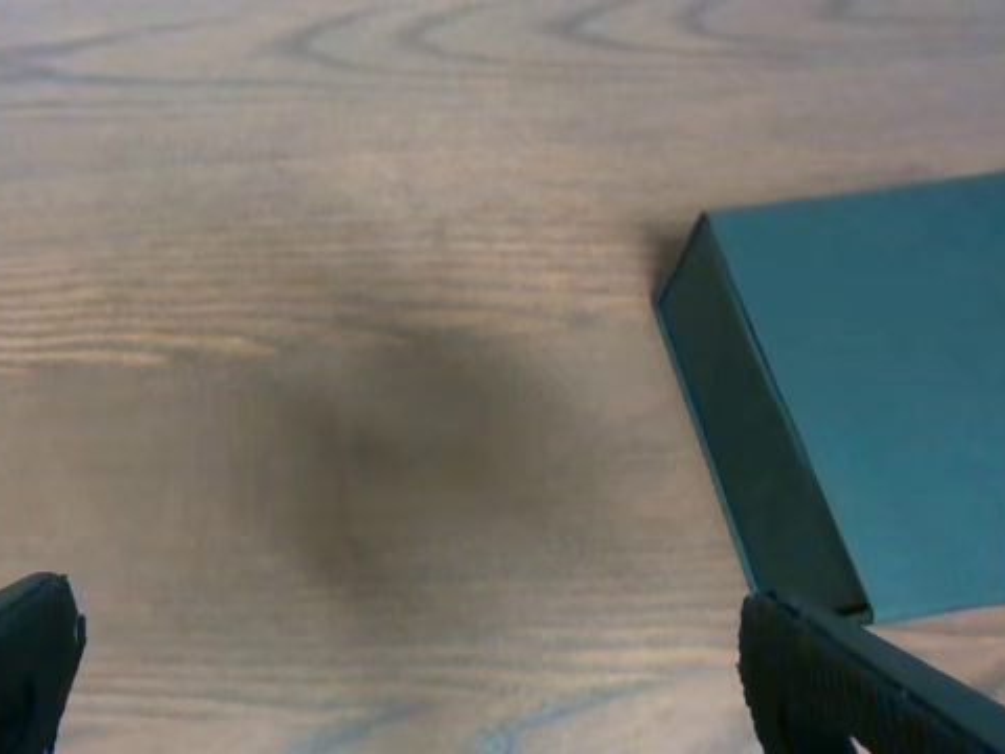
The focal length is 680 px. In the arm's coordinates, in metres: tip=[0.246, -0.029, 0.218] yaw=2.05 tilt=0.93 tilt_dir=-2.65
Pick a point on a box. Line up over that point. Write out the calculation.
Box: pixel (901, 398)
Where the gripper would land: (418, 694)
Gap right in the picture ≈ 0.189 m
Gap up in the picture ≈ 0.103 m
Picture right, in the arm's axes = (cos(yaw), sin(yaw)) = (cos(2.05), sin(2.05)) = (-0.461, 0.887)
Picture up, in the arm's axes = (-sin(yaw), cos(yaw)) = (-0.887, -0.461)
Move = gap right × picture right + gap up × picture up = 0.189 × (-0.461, 0.887) + 0.103 × (-0.887, -0.461) = (-0.178, 0.120) m
Goal = tip + move = (0.246, -0.029) + (-0.178, 0.120) = (0.068, 0.091) m
Distance to move = √((-0.178)² + 0.120²) = 0.215 m
Lined up already (within 0.02 m)? 0.215 ≥ 0.02, so no
